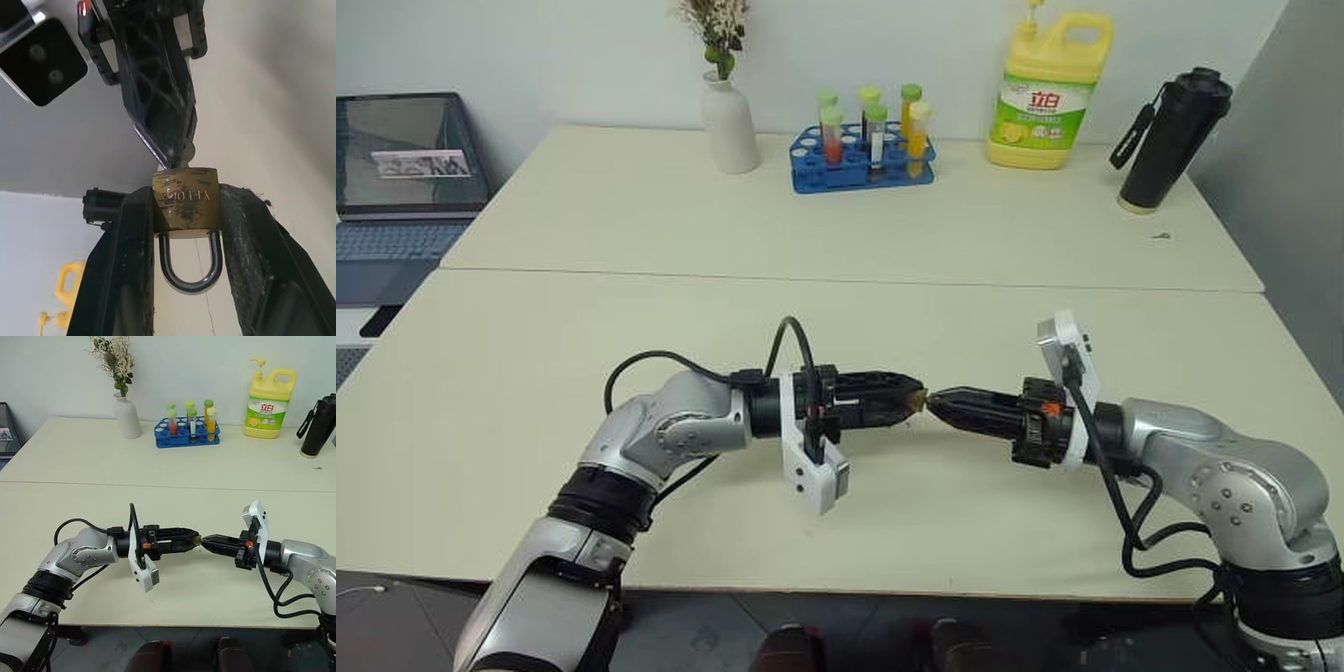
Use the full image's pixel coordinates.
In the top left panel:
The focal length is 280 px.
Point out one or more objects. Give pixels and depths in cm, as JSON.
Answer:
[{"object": "padlock", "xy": [186, 201], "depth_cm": 9.0}]

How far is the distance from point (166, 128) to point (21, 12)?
95 mm

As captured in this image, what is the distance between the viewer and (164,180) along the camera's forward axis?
94 millimetres

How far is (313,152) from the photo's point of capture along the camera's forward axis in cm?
18.7

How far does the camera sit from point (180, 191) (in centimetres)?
9.2

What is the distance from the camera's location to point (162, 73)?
4.06 inches

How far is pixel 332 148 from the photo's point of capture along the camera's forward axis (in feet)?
0.562

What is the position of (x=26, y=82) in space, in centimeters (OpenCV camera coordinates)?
(-7.6, -4.6, 14.4)

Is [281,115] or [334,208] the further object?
[281,115]

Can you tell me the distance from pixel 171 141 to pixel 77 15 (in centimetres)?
8.3

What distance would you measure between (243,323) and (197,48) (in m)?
0.118

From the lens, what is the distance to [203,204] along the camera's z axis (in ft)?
0.296

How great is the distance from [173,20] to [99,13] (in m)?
0.034

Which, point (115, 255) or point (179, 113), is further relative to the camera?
point (179, 113)

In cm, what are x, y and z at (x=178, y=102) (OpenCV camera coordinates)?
(0.4, -2.4, 10.1)

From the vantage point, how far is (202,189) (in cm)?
9.2

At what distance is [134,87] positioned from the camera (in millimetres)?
104
